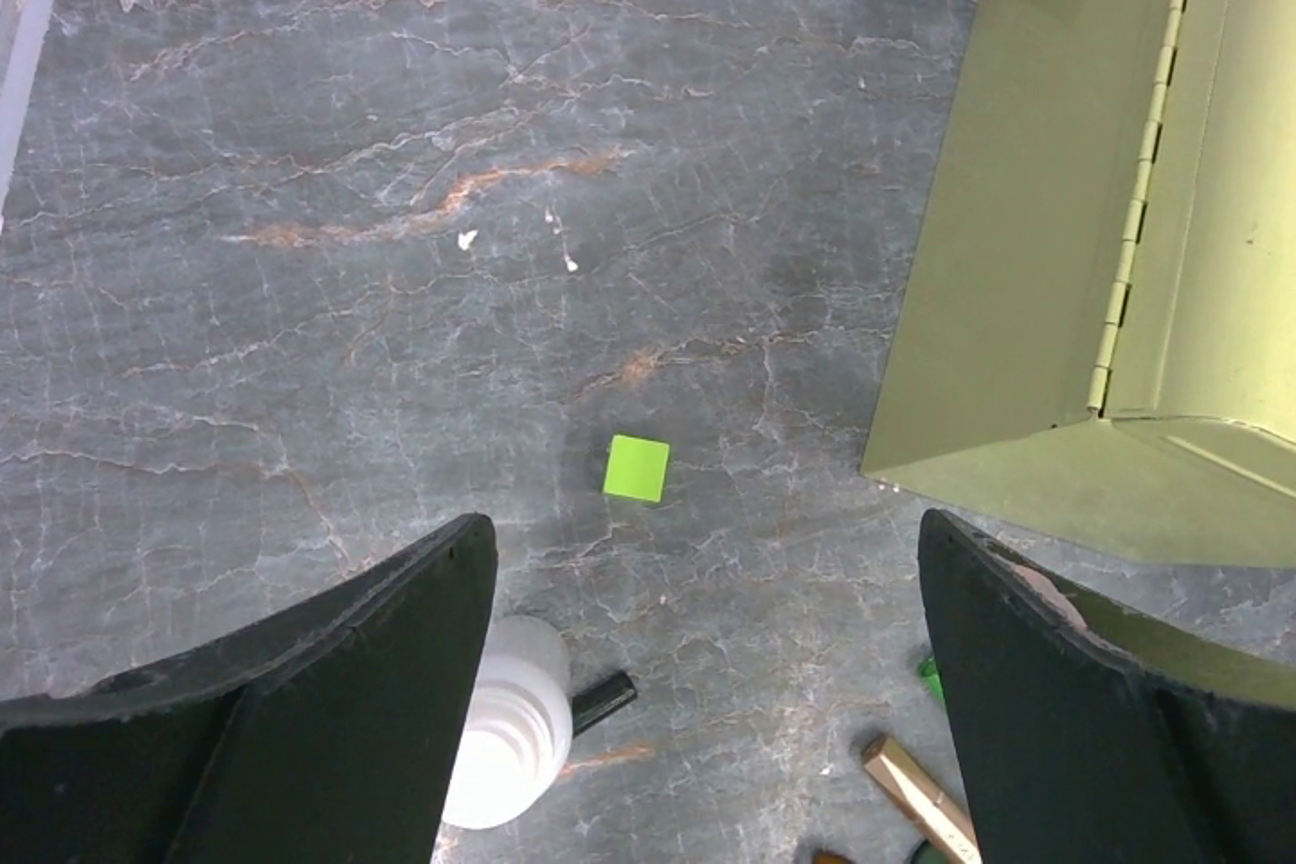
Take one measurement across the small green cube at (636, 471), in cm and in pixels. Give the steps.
Real size: about 2.5 cm
Opposite edges: (631, 498), (642, 440)
Apparent size = sqrt((642 - 631)^2 + (498 - 440)^2) = 59 px
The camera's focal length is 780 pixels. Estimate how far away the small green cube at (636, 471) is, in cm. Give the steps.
Depth = focal length * real size / apparent size = 780 * 2.5 / 59 = 33.1 cm
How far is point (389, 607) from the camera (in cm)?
10.0
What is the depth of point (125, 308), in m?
0.321
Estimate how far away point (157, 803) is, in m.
0.059
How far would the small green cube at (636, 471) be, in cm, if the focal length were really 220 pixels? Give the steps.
Depth = focal length * real size / apparent size = 220 * 2.5 / 59 = 9.3 cm
